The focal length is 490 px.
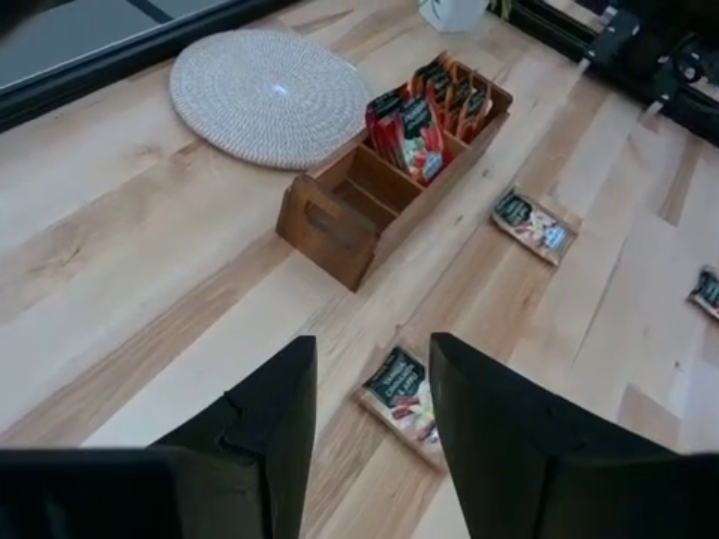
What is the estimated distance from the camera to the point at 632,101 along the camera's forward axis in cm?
66.4

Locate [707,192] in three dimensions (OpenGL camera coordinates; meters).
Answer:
(0.405, 0.090, -0.585)

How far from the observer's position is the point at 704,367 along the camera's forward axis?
0.421m

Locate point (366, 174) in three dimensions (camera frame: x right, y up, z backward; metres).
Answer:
(0.005, 0.076, -0.390)

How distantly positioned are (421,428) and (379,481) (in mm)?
43

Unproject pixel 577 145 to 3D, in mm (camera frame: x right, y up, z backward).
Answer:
(245, 140, -562)

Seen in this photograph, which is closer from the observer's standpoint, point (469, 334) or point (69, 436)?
point (69, 436)

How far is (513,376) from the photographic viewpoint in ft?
0.272

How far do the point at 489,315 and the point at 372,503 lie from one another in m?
0.173

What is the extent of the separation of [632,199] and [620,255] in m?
0.095

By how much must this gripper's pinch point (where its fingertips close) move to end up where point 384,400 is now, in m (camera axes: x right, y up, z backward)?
(0.012, -0.065, -0.205)

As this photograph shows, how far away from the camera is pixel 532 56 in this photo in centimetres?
65.8

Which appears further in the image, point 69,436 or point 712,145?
point 712,145

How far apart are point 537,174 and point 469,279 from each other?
177mm

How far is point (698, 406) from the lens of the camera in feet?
1.296

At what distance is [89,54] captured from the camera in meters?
0.394

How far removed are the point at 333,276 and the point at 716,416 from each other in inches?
12.68

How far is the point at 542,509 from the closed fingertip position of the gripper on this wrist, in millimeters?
53

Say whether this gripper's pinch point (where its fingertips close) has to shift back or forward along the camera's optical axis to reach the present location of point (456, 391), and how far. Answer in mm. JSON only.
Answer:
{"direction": "back", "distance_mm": 22}

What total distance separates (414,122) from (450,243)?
0.105 m

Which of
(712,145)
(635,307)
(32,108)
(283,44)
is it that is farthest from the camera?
(712,145)

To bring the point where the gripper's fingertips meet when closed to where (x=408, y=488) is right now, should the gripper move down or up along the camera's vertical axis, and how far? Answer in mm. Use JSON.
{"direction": "down", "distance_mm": 112}

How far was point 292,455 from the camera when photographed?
0.075 meters

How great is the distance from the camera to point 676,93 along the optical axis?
65.7cm

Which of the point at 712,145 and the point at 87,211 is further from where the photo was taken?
the point at 712,145

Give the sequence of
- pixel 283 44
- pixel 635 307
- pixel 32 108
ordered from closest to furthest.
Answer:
pixel 32 108 → pixel 635 307 → pixel 283 44

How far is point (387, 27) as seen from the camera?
0.594m
